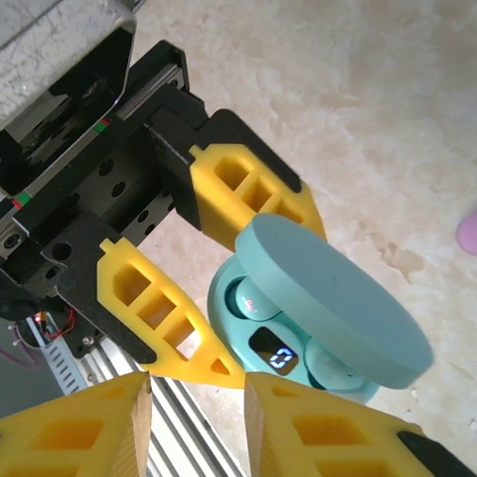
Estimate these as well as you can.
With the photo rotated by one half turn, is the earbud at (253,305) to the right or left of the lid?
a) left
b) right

b

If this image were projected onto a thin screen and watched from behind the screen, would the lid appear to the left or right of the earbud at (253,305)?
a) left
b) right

a

